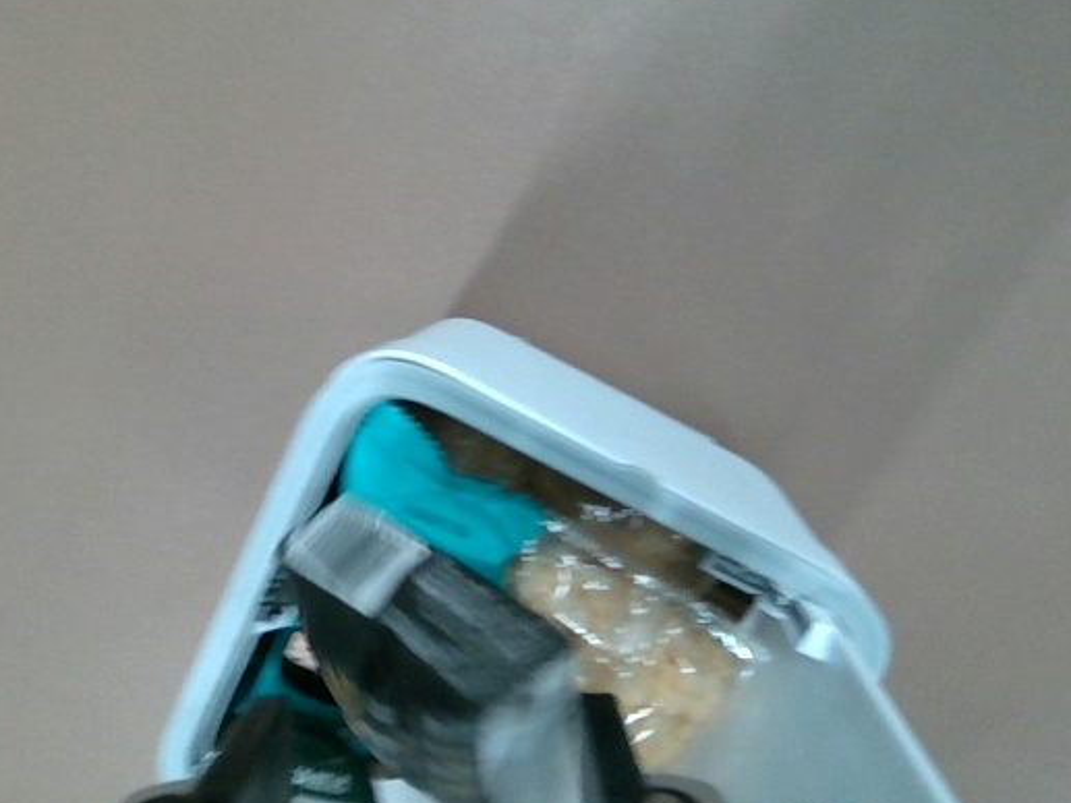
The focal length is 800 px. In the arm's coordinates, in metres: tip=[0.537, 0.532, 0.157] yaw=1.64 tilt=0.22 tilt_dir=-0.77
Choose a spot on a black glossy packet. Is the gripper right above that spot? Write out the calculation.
Black glossy packet: at (440, 644)
Going straight down, the gripper lands at: (432, 729)
Offset right in the picture ≈ 0.002 m
Offset up in the picture ≈ 0.021 m
Picture right, in the arm's axes = (cos(yaw), sin(yaw)) = (cos(1.64), sin(1.64)) = (-0.069, 0.998)
Picture up, in the arm's axes = (-sin(yaw), cos(yaw)) = (-0.998, -0.069)
Move = offset right × picture right + offset up × picture up = 0.002 × (-0.069, 0.998) + 0.021 × (-0.998, -0.069) = (-0.021, 0.001) m
Goal = tip + move = (0.537, 0.532) + (-0.021, 0.001) = (0.516, 0.533) m
Length of the move = √((-0.021)² + 0.001²) = 0.021 m
Lined up (within 0.02 m)? 0.021 ≥ 0.02, so no
